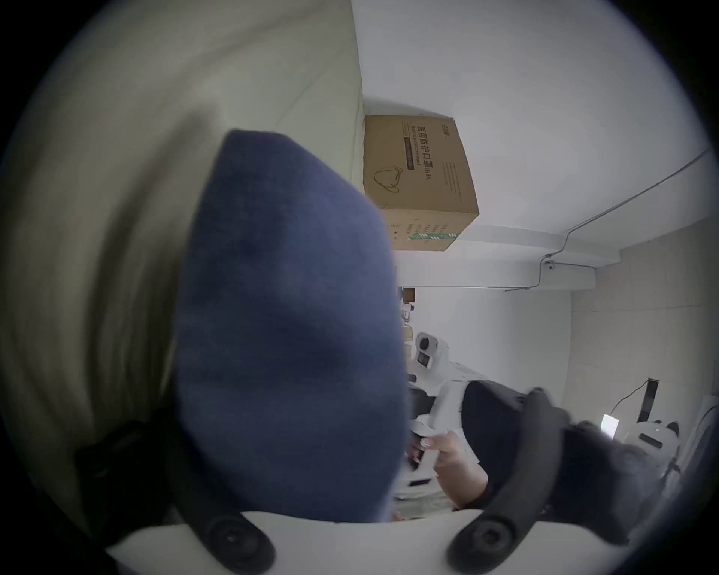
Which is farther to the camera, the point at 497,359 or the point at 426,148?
the point at 497,359

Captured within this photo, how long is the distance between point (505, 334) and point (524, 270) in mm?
1178

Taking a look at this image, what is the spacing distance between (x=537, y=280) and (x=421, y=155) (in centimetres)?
366.6

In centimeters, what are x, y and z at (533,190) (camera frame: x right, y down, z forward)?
(147.2, -82.9, 128.0)

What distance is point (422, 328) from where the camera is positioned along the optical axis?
10.869 feet

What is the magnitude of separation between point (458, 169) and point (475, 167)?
25.12 inches

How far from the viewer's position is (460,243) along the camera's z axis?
8.267 ft

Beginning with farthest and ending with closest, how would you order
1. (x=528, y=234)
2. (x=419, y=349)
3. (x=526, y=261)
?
(x=526, y=261)
(x=528, y=234)
(x=419, y=349)

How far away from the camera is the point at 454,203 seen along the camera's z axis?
0.786 m

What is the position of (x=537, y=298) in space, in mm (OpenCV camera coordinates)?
(3327, 187, 3097)

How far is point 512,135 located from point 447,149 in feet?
1.739

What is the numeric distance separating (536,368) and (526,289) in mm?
1545

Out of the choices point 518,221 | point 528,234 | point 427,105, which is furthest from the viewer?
point 528,234

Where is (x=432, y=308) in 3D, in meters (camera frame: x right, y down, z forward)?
(1.180, 0.321, 3.332)

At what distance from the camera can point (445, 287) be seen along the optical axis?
10.888 ft

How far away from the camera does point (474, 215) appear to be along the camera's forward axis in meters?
0.785

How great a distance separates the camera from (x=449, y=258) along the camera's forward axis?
3250 millimetres

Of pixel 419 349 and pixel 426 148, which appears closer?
pixel 419 349

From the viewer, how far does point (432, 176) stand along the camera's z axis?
809mm

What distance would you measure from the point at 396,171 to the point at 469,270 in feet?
9.496

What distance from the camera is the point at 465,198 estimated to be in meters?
0.785

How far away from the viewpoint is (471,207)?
777 millimetres

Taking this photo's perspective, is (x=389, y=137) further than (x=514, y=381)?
No
